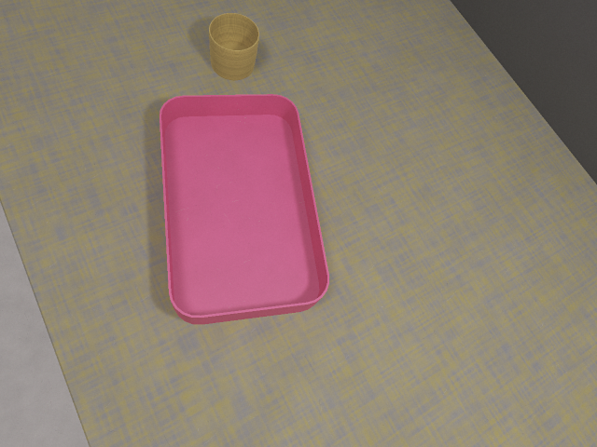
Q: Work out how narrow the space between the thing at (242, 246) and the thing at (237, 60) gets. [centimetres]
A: 6.3 cm.
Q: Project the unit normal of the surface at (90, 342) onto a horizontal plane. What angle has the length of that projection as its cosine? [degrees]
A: 90°.
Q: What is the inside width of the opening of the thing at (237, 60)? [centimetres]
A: 7.1 cm.
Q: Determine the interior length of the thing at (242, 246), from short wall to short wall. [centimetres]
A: 30.3 cm.
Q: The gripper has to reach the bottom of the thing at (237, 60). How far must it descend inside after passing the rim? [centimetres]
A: 5.8 cm.
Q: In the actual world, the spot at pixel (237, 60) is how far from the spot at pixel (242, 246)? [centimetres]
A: 28.0 cm.
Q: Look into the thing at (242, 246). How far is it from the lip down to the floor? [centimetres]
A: 4.5 cm.
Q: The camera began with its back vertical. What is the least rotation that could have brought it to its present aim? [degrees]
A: 65°.
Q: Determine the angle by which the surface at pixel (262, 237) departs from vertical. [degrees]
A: 90°.
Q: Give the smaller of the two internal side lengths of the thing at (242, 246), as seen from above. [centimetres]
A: 18.7 cm.
